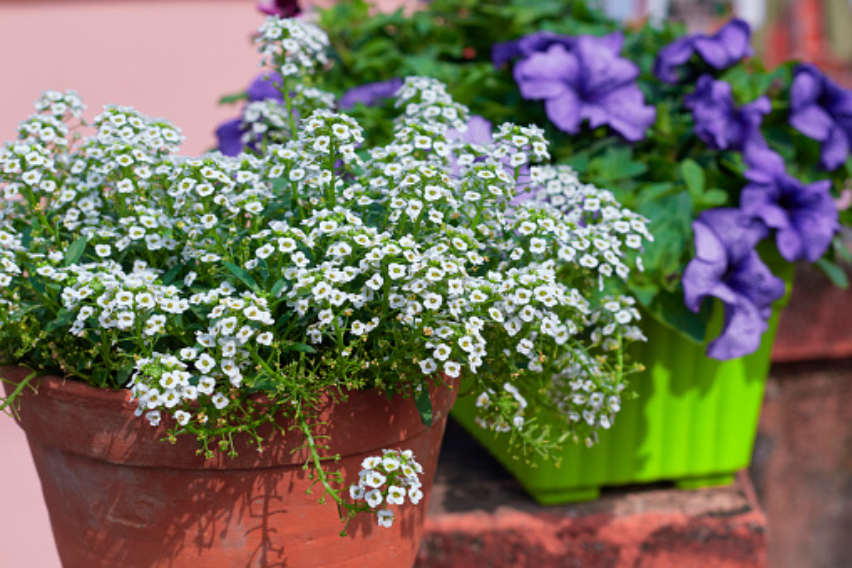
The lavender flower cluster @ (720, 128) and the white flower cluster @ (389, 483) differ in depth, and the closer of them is the white flower cluster.
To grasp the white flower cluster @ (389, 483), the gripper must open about 23 millimetres.
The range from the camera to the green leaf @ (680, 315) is 592 millimetres.
